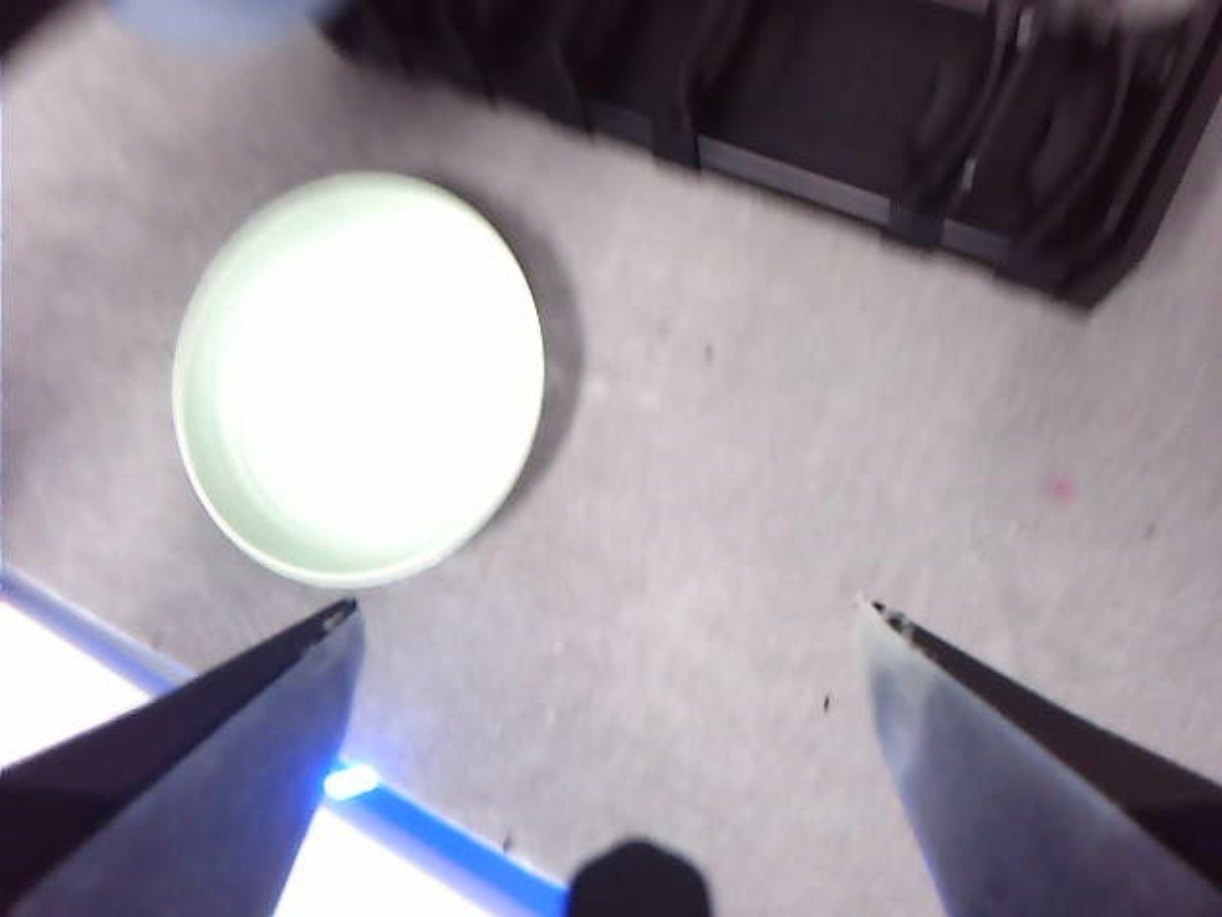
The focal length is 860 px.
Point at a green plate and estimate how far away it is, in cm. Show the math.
Position in the image: (358, 373)
Endpoints: (358, 172), (358, 587)
Span in pixels = 587 - 172 = 415 px
Physical span ≈ 21.6 cm
Depth = focal length * physical span / span in pixels = 860 * 21.6 / 415 = 44.8 cm
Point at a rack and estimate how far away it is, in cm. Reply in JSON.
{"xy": [860, 98], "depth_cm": 38.7}
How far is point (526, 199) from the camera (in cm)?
43.3
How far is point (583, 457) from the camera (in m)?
0.413
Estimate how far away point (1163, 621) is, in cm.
34.5
